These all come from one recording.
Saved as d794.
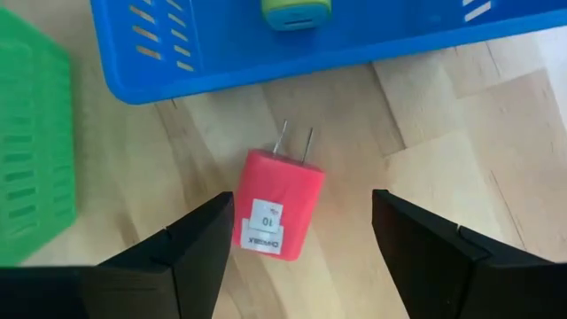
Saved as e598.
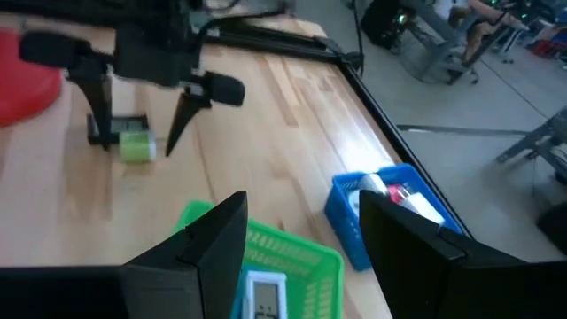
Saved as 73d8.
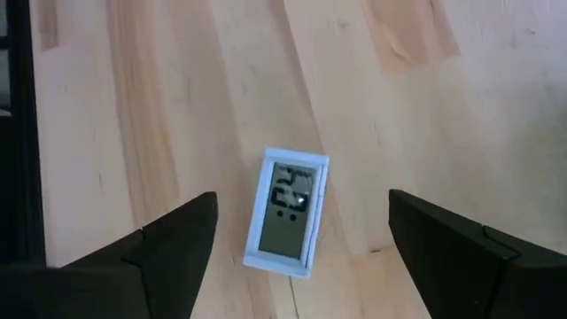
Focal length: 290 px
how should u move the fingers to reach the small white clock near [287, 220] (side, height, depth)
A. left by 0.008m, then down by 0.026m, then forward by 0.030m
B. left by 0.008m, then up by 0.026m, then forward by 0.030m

A.

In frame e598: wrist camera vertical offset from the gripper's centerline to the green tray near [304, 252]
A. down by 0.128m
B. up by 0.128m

A.

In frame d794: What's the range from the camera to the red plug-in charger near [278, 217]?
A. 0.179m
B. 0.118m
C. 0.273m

B.

